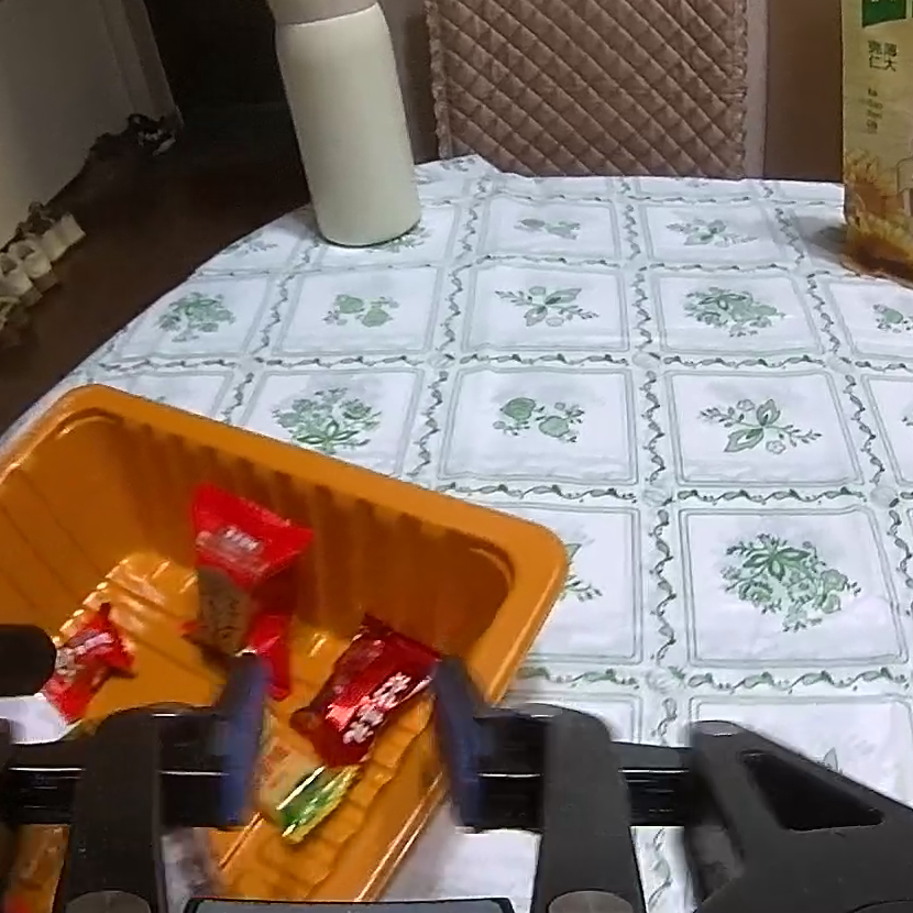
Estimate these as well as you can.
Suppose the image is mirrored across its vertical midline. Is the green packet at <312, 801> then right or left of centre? right
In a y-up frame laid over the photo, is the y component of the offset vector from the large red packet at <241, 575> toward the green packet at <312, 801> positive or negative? negative
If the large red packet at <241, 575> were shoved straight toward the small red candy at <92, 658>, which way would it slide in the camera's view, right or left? left
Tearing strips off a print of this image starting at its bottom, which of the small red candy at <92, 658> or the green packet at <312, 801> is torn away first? the green packet
